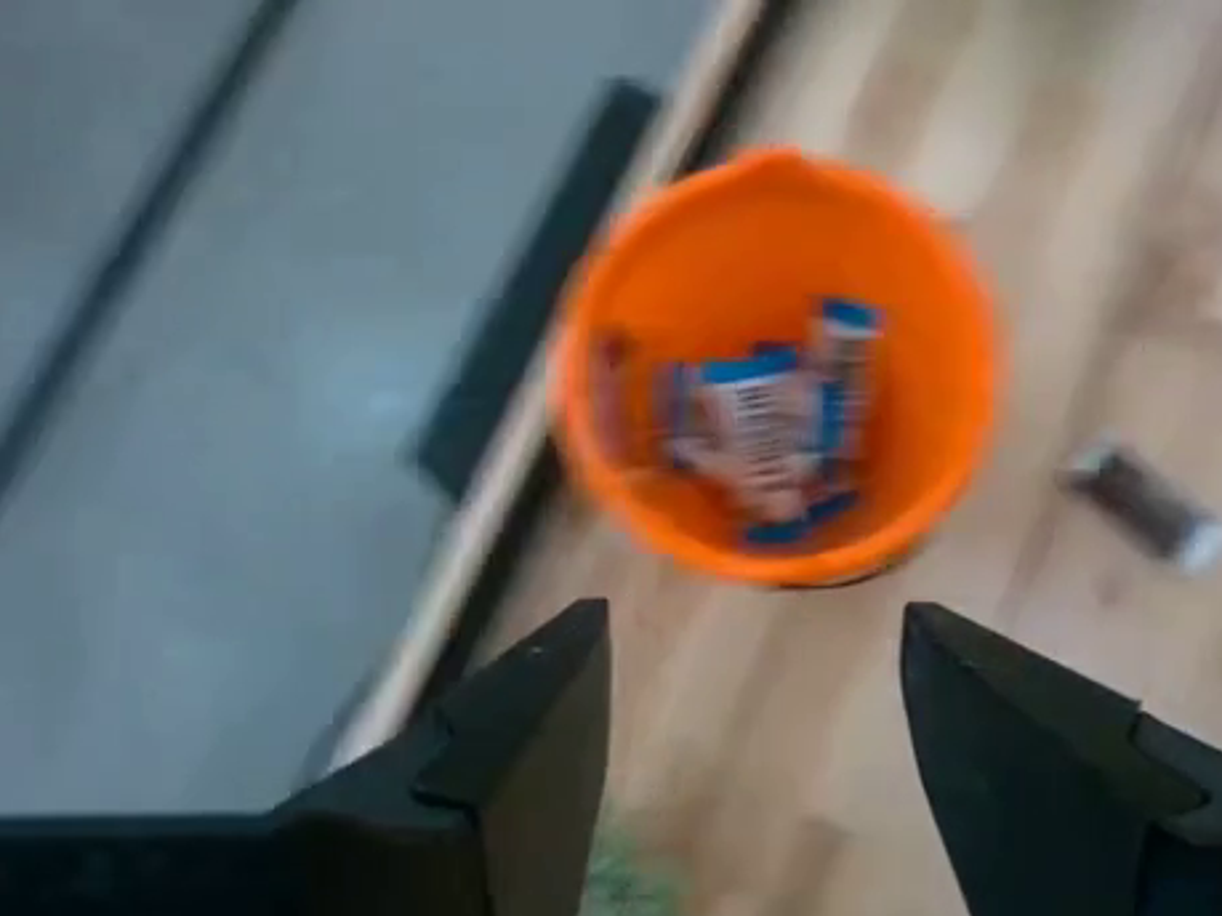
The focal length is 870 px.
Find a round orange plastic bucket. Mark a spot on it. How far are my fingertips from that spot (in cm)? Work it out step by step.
Where the fingertips would meet: at (761, 639), depth ≈ 11.0 cm
Round orange plastic bucket: at (776, 230), depth ≈ 37.5 cm
Ahead = object depth - fingertip depth = 37.5 - 11.0 = 26.5 cm
Right of the fingertips ≈ 3.1 cm
Down from the fingertips ≈ -13.1 cm
Straight-line distance = sqrt(ahead^2 + right^2 + down^2) = sqrt(26.5^2 + 3.1^2 + (-13.1)^2) = 29.7 cm
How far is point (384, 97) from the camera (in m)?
1.492
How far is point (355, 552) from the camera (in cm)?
135.7
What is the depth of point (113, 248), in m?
1.499
